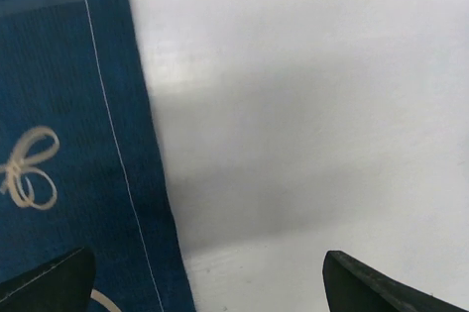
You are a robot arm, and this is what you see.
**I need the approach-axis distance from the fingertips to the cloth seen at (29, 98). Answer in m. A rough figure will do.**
around 0.06 m

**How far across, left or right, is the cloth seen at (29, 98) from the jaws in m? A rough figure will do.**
left: 0.08 m

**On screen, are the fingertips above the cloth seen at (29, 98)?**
no

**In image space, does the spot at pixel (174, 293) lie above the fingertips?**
no

